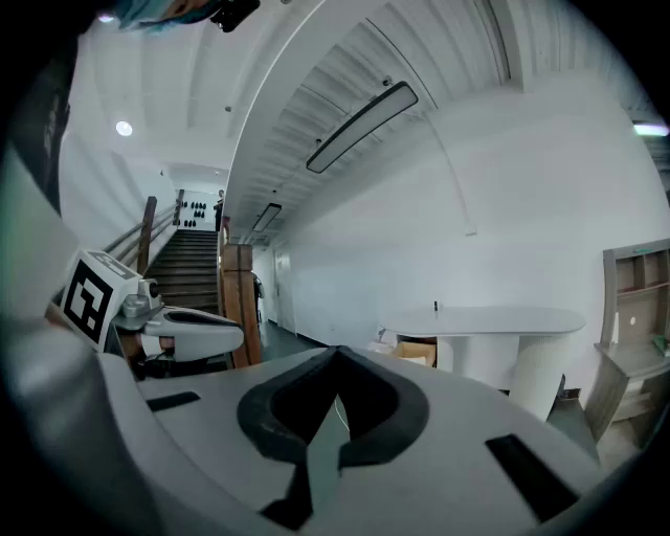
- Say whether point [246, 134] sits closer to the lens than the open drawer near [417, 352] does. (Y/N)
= N
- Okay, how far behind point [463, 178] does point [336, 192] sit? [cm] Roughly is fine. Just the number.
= 119
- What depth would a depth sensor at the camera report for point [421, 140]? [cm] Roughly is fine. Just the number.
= 121
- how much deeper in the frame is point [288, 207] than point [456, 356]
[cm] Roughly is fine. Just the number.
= 207
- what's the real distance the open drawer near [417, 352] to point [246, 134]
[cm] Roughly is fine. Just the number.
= 222
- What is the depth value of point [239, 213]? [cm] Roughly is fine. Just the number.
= 294
